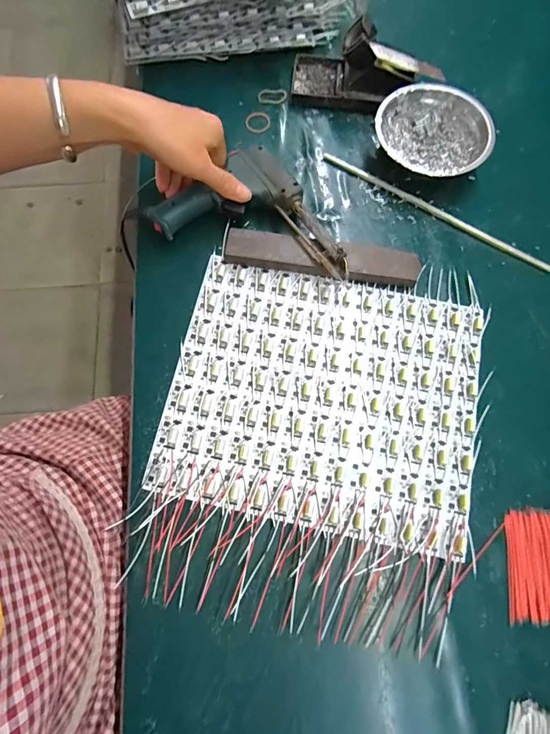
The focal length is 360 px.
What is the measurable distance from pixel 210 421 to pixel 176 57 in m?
0.47

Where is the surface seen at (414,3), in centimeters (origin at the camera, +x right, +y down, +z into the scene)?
(18.8, -48.8, 48.9)

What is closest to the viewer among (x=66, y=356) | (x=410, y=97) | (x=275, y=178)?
(x=275, y=178)

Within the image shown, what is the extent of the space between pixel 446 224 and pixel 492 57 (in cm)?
29.2

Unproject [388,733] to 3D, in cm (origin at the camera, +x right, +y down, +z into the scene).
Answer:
(8.8, 28.4, 28.2)

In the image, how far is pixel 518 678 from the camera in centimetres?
29.6

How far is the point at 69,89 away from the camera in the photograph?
0.28 metres

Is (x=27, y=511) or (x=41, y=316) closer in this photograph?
(x=27, y=511)

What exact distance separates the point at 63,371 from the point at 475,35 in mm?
1203

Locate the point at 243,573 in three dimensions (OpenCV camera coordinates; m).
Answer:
(-0.026, 0.174, 0.305)

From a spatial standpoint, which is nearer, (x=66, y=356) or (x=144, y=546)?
(x=144, y=546)

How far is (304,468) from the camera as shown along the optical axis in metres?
0.33

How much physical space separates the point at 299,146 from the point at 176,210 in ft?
0.58

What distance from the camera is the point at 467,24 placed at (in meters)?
0.50

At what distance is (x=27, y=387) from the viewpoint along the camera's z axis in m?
1.11

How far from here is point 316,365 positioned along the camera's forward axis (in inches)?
14.13

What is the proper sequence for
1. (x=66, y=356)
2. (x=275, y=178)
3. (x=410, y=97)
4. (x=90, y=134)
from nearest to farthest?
(x=90, y=134)
(x=275, y=178)
(x=410, y=97)
(x=66, y=356)

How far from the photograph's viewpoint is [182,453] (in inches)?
13.18

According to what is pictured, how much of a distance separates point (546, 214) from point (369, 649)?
49.3 cm

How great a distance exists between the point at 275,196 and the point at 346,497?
1.006 ft

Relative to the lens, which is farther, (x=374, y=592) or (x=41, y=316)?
(x=41, y=316)

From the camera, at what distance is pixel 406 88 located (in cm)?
41.3

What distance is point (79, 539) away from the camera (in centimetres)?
34.9
